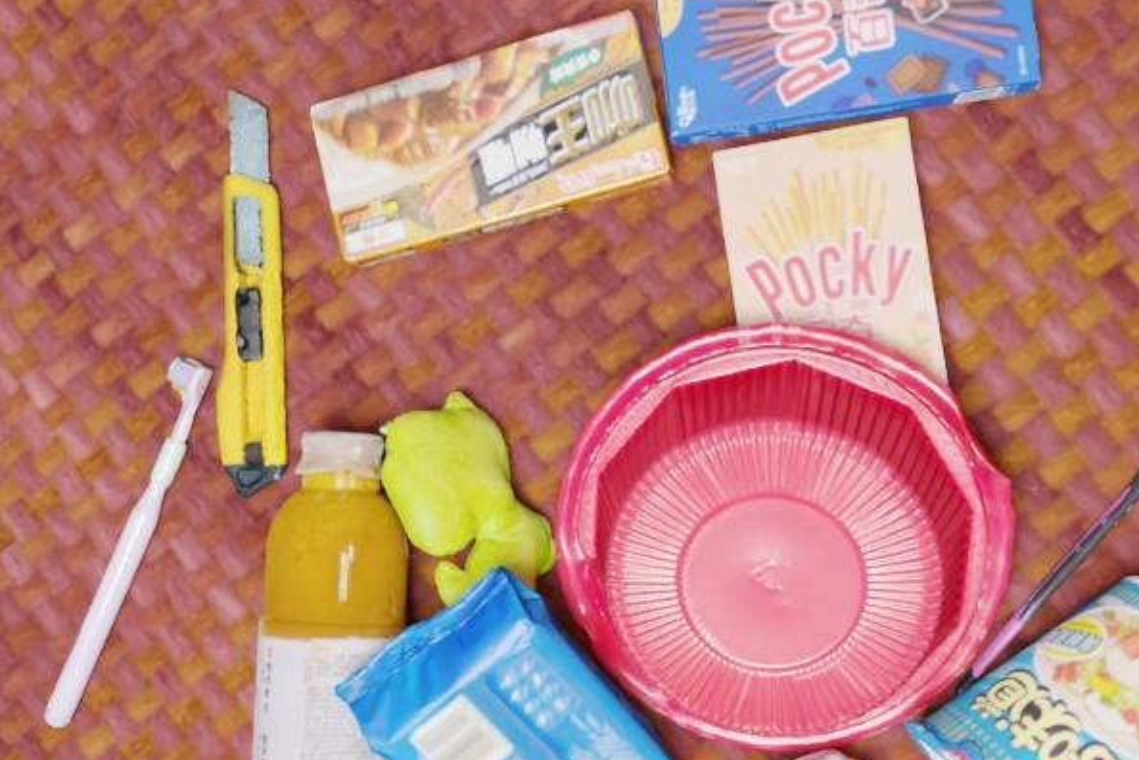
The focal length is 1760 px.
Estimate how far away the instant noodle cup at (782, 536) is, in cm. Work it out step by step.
Opposite edges: (554, 536), (1015, 536)
Real span across the view: about 19.1 cm
Span in the image = 1015 - 554 = 461 px
Distance = focal length * real span / span in the image = 1760 * 19.1 / 461 = 72.9 cm
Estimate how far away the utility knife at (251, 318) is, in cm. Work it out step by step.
Opposite edges: (253, 99), (251, 495)
Real span across the view: about 18.5 cm
Span in the image = sqrt((253 - 251)^2 + (495 - 99)^2) = 396 px
Distance = focal length * real span / span in the image = 1760 * 18.5 / 396 = 82.2 cm
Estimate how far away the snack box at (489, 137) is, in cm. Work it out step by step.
Opposite edges: (324, 186), (654, 89)
Real span across the view: about 15.5 cm
Span in the image = sqrt((654 - 324)^2 + (186 - 89)^2) = 344 px
Distance = focal length * real span / span in the image = 1760 * 15.5 / 344 = 79.3 cm
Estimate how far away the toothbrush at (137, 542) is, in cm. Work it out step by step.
Opposite edges: (195, 358), (62, 729)
Real span across the view: about 18.7 cm
Span in the image = sqrt((195 - 62)^2 + (729 - 358)^2) = 394 px
Distance = focal length * real span / span in the image = 1760 * 18.7 / 394 = 83.5 cm
